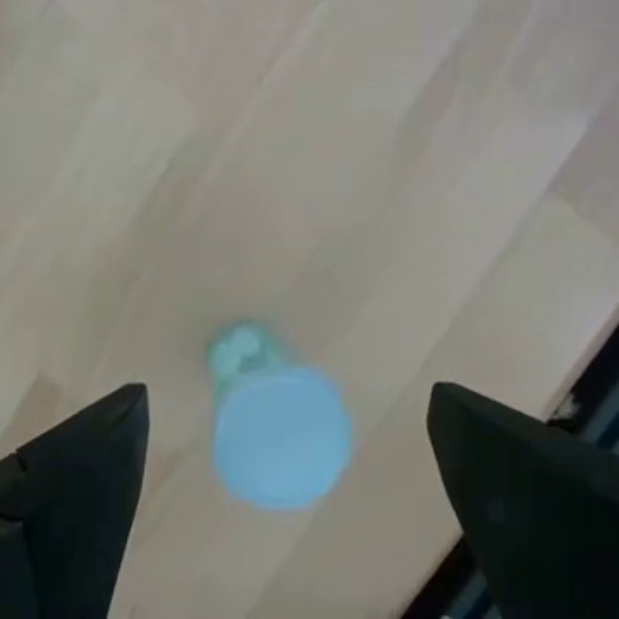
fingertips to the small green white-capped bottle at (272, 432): 0.9 cm
